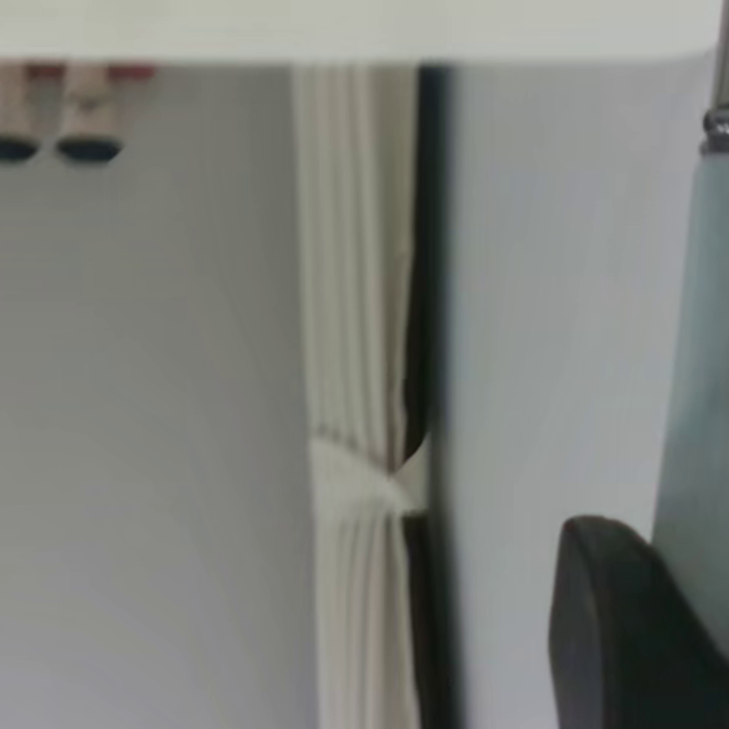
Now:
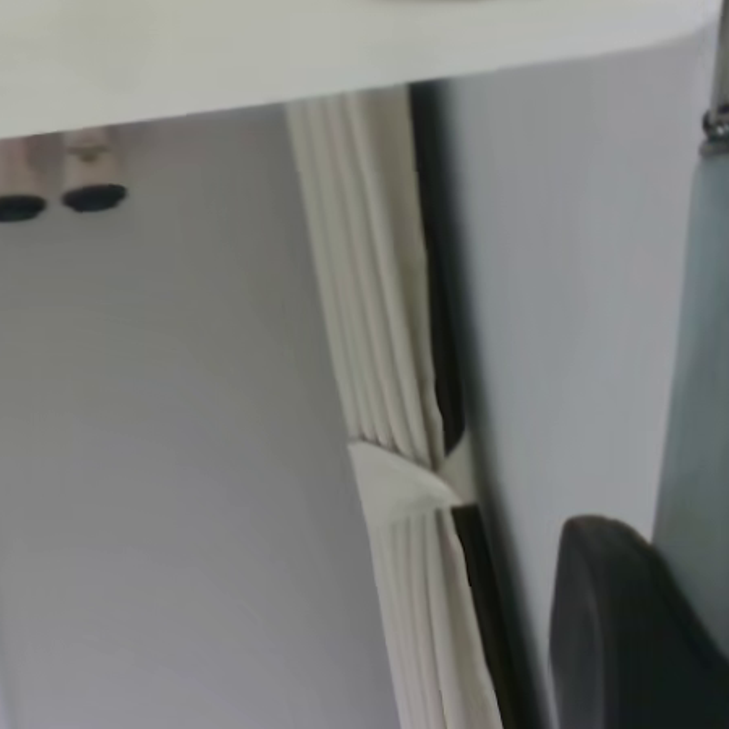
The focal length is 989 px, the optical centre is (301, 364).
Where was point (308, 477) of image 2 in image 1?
[263, 464]
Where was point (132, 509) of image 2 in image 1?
[80, 471]
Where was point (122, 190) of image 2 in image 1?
[119, 145]
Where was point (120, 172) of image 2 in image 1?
[119, 126]
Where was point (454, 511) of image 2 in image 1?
[404, 517]
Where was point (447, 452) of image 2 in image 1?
[406, 457]
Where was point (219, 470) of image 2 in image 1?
[174, 445]
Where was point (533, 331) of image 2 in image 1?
[510, 342]
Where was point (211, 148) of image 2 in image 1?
[214, 121]
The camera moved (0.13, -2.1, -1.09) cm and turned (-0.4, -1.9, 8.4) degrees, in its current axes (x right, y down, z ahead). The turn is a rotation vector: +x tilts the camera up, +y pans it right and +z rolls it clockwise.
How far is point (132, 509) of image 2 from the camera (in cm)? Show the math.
Same point in image 1: (80, 471)
Lens distortion: small
With the camera's turn undone = (80, 471) rotated by (0.4, 1.9, -8.4) degrees = (132, 492)
Disparity in y = 492 − 509 = -17 px
Pixels from centre = 492 − 364 = 128 px
Depth = (focal length × move down − pixels from centre × move ahead) ÷ disparity = (989 × (-2.1) − 128 × (-1.09)) ÷ (-17) = (-2076.9 − (-139.52)) ÷ (-17) = -1937.38 ÷ (-17) = 114.0 cm
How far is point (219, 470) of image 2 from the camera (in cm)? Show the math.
Same point in image 1: (174, 445)
Lens distortion: small
With the camera's turn undone = (174, 445) rotated by (0.4, 1.9, -8.4) degrees = (220, 453)
Disparity in y = 453 − 470 = -17 px
Pixels from centre = 453 − 364 = 89 px
Depth = (focal length × move down − pixels from centre × move ahead) ÷ disparity = (989 × (-2.1) − 89 × (-1.09)) ÷ (-17) = (-2076.9 − (-97.01)) ÷ (-17) = -1979.89 ÷ (-17) = 116.5 cm
